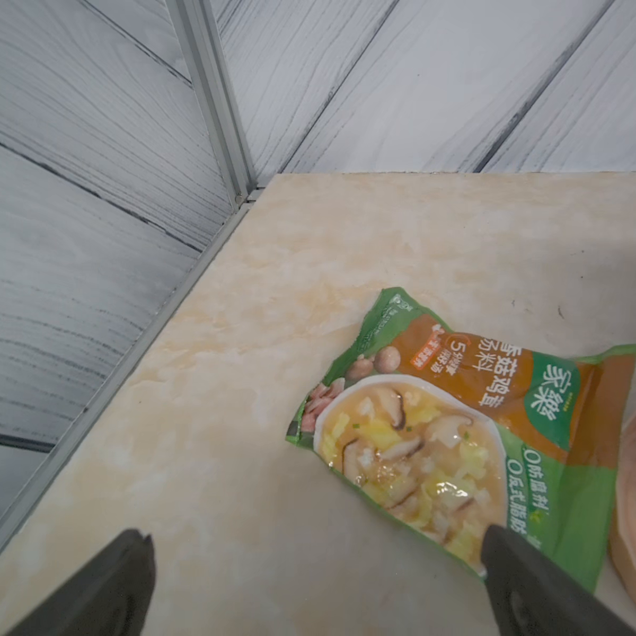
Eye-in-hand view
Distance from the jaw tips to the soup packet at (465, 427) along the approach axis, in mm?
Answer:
75 millimeters
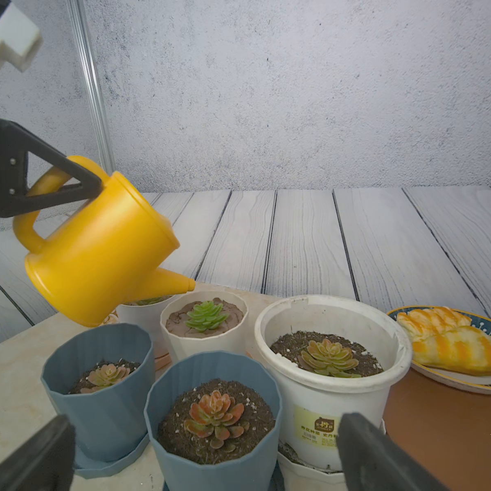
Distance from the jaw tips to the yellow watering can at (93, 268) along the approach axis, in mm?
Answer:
154 millimeters
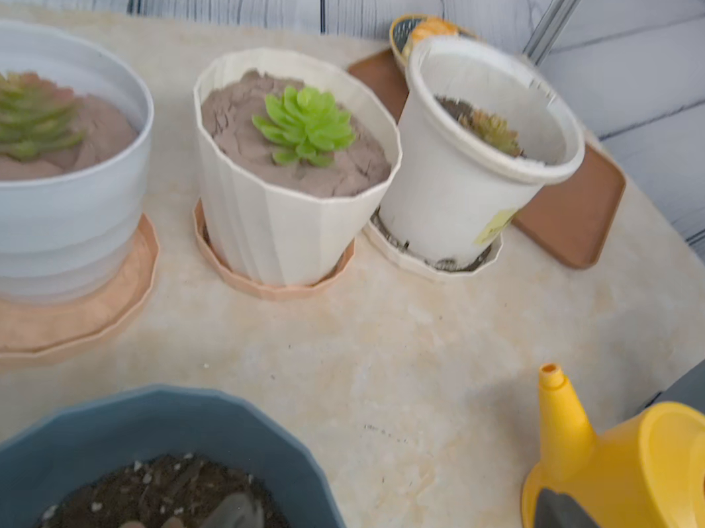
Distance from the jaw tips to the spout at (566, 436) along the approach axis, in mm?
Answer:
139 millimeters
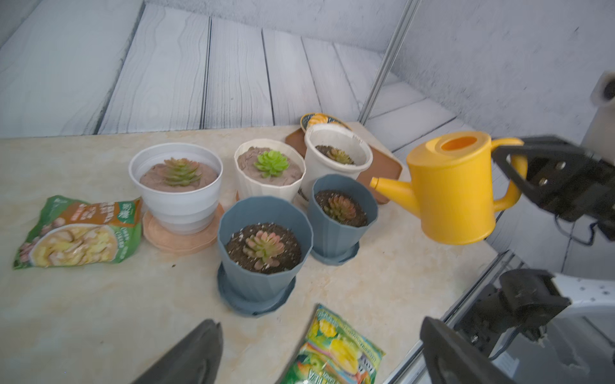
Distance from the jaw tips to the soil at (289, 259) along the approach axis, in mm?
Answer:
208 millimeters
